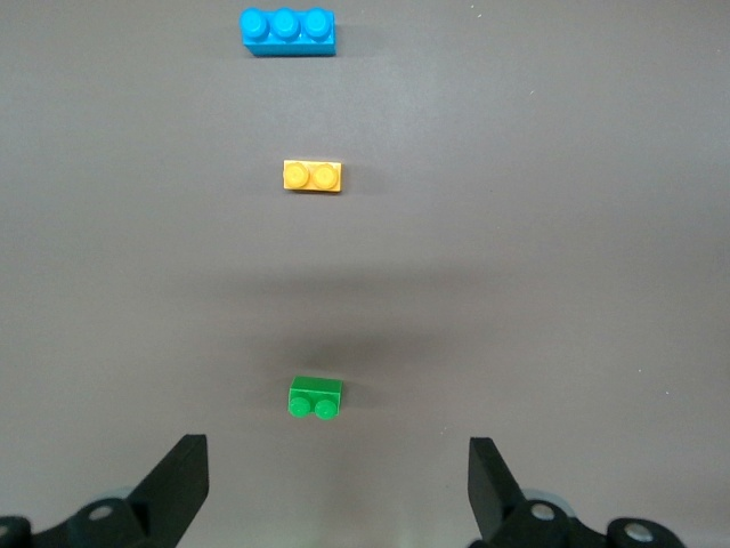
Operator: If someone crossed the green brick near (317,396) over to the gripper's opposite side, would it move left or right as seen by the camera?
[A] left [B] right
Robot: B
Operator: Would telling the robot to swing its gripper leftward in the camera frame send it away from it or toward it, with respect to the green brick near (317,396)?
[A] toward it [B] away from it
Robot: A
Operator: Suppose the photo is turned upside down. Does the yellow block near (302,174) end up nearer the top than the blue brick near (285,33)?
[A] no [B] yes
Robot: B
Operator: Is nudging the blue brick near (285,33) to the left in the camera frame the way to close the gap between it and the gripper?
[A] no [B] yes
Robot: A
